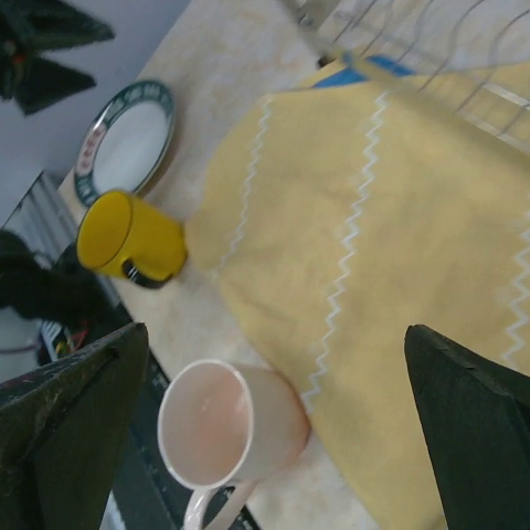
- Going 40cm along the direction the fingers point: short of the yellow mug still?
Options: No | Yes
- No
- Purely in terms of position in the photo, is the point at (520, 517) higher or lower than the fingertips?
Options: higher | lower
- lower
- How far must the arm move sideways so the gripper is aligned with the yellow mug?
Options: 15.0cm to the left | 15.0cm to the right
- 15.0cm to the left
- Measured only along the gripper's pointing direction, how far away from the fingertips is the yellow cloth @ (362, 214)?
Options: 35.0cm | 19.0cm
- 19.0cm
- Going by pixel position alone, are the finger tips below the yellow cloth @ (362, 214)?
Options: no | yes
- yes
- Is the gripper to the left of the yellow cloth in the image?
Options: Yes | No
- Yes
